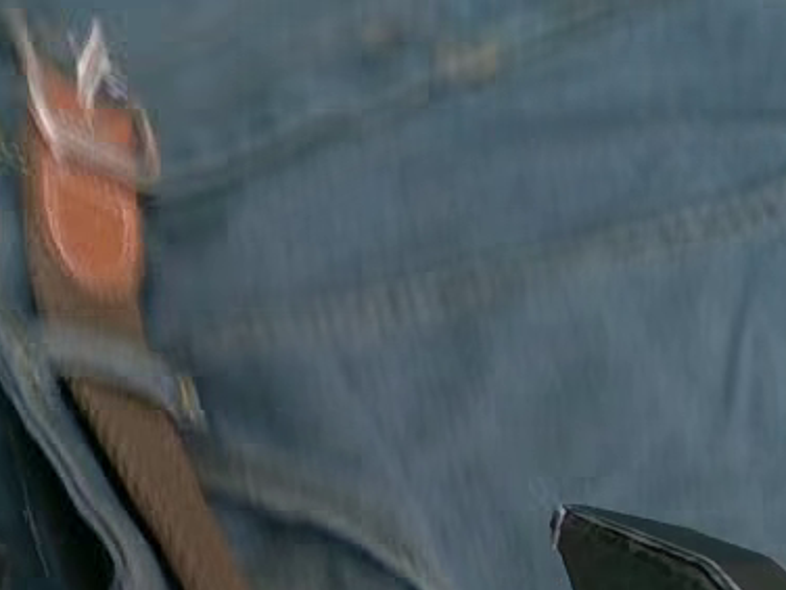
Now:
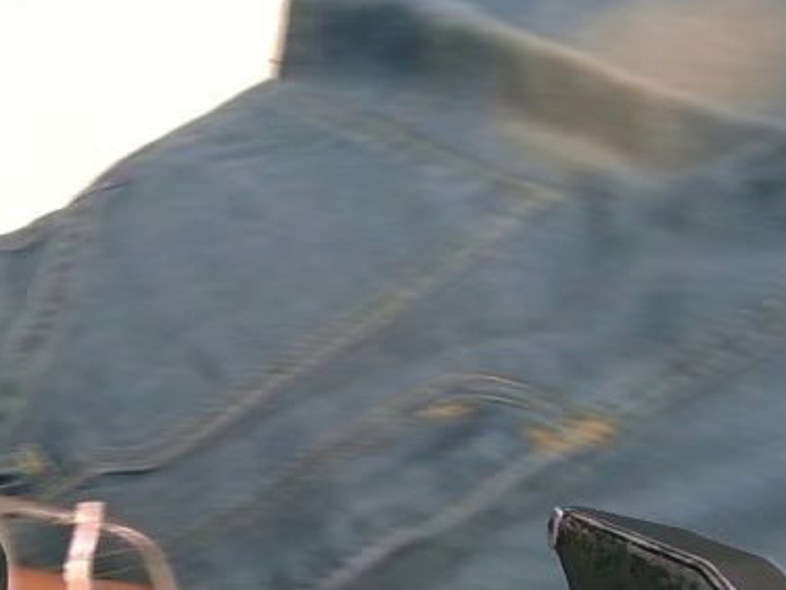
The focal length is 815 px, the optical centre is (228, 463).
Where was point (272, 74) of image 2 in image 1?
out of view
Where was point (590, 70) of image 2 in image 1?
out of view
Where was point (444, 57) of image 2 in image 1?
out of view
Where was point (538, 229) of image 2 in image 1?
out of view
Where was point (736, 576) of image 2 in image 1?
on the gripper
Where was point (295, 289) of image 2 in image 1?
out of view
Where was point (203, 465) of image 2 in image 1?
out of view
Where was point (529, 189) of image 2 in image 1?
out of view
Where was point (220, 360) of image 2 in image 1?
out of view
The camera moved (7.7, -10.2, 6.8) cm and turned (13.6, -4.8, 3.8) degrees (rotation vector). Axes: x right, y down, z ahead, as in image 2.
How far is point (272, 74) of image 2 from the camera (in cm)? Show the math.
In image 1: out of view, so can't triangulate
Depth by eye ≈ 35.8 cm
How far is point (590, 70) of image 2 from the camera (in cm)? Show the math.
In image 1: out of view, so can't triangulate
Depth by eye ≈ 29.4 cm
